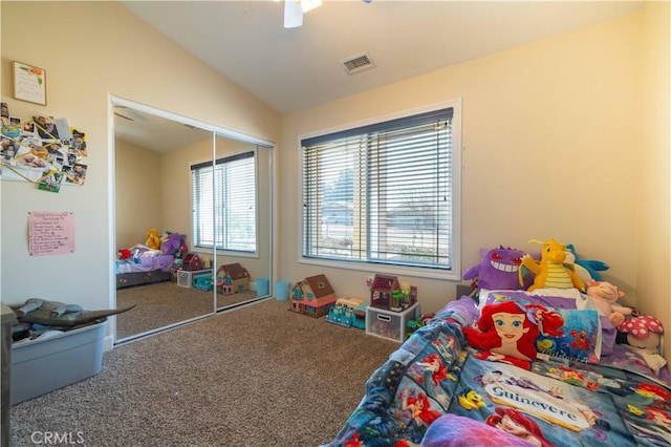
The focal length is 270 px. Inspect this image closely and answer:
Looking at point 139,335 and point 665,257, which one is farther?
point 139,335

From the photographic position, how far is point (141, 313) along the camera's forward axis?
2564 mm

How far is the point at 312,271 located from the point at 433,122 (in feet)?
7.05

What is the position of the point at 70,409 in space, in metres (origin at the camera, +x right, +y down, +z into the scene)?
(-1.46, 1.03, 1.49)

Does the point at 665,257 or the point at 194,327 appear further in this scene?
the point at 194,327

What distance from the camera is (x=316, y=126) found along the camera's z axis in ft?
11.0

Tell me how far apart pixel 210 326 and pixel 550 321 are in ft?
8.90

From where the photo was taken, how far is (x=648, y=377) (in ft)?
3.90

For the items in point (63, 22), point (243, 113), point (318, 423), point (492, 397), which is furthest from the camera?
point (243, 113)

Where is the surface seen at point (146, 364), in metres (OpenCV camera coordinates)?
(-1.37, 1.02, 1.96)

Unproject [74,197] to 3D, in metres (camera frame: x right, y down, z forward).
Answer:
(-1.95, -0.19, 2.02)

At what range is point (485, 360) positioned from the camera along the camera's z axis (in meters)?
1.33

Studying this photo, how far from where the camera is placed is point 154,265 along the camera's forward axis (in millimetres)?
2738

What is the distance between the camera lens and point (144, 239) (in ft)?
8.55

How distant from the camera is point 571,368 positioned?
4.16 ft

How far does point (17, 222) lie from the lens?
70.4 inches

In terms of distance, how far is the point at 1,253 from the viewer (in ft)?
5.70

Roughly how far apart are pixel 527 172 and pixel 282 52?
7.96 ft

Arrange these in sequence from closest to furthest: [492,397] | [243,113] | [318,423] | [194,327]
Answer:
[492,397] → [318,423] → [194,327] → [243,113]

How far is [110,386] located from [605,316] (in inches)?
117

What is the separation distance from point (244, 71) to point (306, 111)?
83 centimetres

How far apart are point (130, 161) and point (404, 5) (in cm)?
265
